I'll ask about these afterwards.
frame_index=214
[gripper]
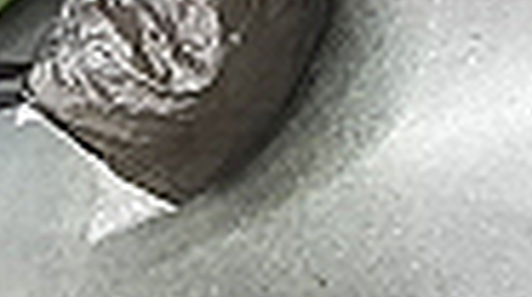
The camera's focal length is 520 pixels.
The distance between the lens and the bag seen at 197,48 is 19.2 inches.
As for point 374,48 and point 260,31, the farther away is point 374,48.
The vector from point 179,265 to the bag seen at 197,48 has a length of 13.8 inches.
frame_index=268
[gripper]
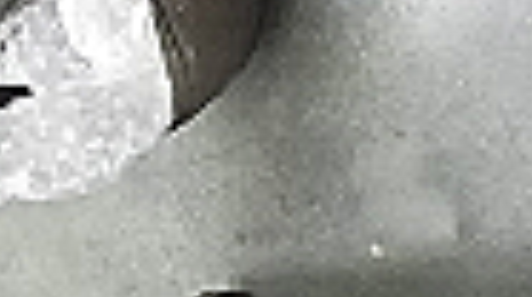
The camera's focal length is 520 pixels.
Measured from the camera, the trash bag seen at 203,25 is 23.7 inches away.
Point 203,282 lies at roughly 38.7 inches from the camera.
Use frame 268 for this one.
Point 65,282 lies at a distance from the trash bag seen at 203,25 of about 37.3 inches.
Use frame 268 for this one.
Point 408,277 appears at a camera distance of 27.4 inches.
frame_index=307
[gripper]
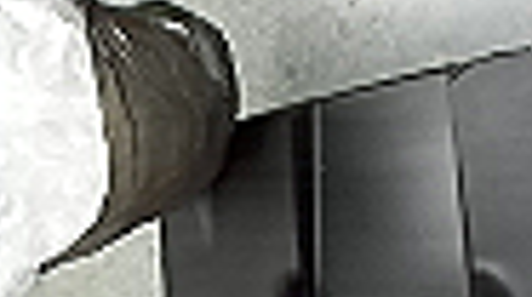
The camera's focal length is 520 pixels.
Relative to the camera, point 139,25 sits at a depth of 17.4 inches.
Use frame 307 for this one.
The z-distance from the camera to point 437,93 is 20.4 inches.
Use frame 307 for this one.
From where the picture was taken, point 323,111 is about 24.1 inches away.
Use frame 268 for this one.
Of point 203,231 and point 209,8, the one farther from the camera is point 203,231.
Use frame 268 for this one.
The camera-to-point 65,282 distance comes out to 52.1 inches.
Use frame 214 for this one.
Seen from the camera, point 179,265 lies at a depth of 28.5 inches.
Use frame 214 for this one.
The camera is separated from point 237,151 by 23.6 inches.
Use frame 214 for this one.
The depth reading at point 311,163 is 23.6 inches.
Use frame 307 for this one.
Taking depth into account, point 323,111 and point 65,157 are 12.5 inches apart.
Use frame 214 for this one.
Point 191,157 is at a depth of 22.5 inches.
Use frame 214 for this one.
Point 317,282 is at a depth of 22.3 inches.
